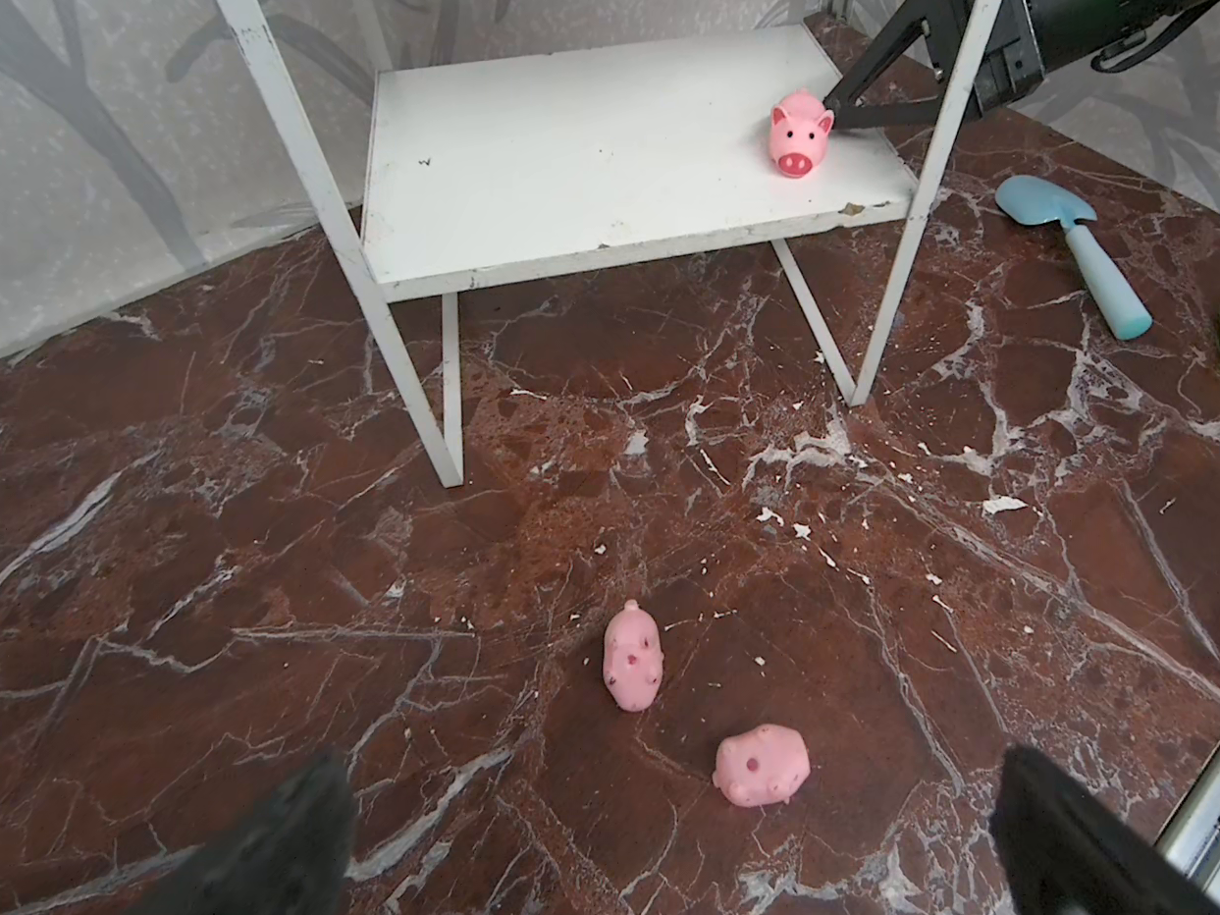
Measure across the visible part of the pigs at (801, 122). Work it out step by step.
True size ≈ 4.4 cm
Endpoints: (789, 177), (808, 92)
Apparent size = √((808 − 789)² + (177 − 92)²) = 87 px
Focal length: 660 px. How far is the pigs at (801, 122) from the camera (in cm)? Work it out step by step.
Depth = focal length × true size / apparent size = 660 × 4.4 / 87 = 33.4 cm
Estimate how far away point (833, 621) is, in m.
0.384
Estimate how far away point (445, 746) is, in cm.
34.8
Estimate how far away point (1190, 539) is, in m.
0.413
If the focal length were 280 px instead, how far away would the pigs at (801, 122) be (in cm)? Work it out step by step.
Depth = focal length × true size / apparent size = 280 × 4.4 / 87 = 14.2 cm
